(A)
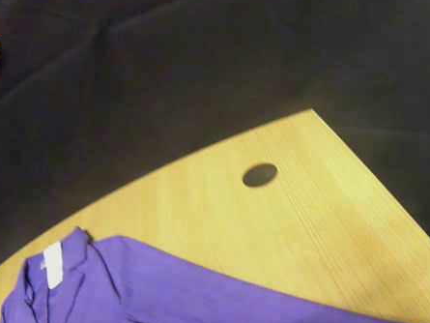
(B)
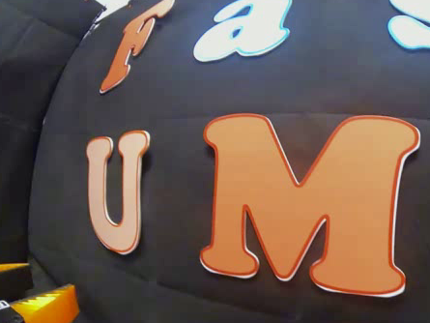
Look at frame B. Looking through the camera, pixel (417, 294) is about 0.338 meters away.
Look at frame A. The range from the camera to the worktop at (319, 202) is 0.363 meters.
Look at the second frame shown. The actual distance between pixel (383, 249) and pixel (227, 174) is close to 0.276 meters.
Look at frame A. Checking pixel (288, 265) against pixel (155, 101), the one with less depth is pixel (288, 265).
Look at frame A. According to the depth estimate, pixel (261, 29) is 0.424 meters from the camera.
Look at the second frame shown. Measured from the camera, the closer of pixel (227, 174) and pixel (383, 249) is pixel (383, 249).
